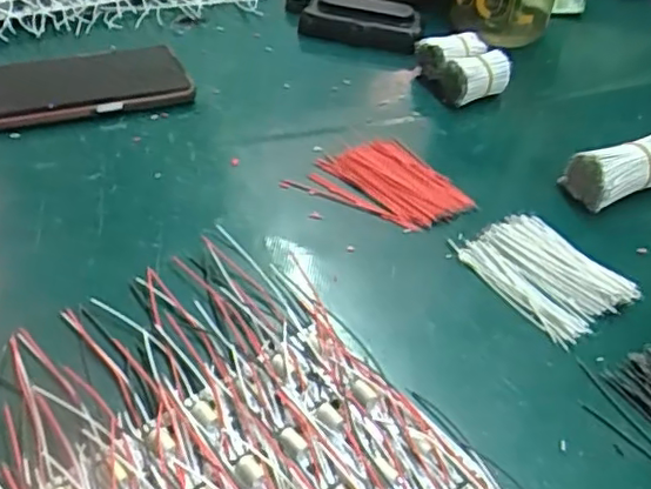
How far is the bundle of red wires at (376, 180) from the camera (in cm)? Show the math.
Endpoints: (281, 184), (475, 206)
Actual size ≈ 12.8 cm
Apparent size = √((475 − 281)² + (206 − 184)²) = 195 px
Focal length ≈ 690 px
Distance from the camera = focal length × actual size ÷ apparent size = 690 × 12.8 ÷ 195 = 45.3 cm
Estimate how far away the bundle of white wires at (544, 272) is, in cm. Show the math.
Endpoints: (447, 239), (574, 345)
Actual size ≈ 9.6 cm
Apparent size = √((574 − 447)² + (345 − 239)²) = 165 px
Distance from the camera = focal length × actual size ÷ apparent size = 690 × 9.6 ÷ 165 = 40.1 cm
